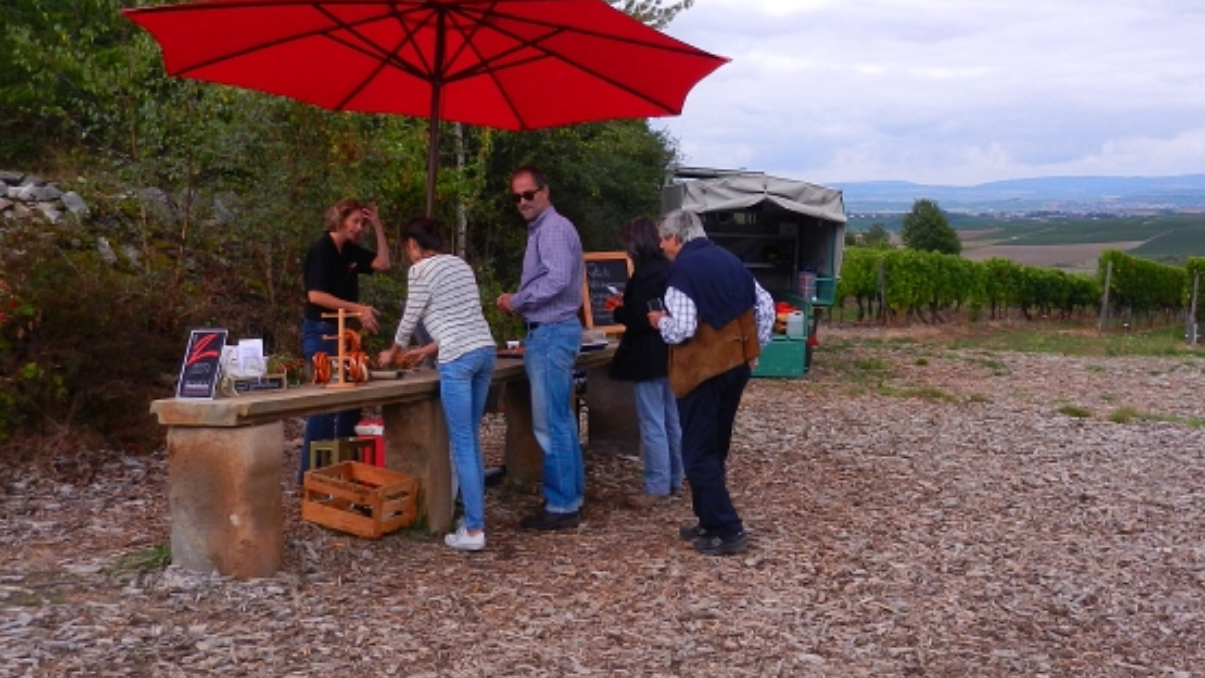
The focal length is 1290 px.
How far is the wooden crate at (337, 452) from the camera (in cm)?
665.6
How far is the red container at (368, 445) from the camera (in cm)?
691.0
